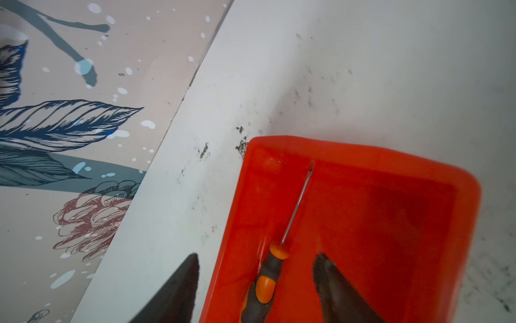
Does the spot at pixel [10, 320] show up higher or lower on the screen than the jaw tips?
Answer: lower
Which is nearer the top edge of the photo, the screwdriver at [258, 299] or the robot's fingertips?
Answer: the robot's fingertips
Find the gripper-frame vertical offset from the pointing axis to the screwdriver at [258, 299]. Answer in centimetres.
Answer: down: 8cm
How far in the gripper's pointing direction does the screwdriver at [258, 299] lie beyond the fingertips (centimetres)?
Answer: approx. 3cm
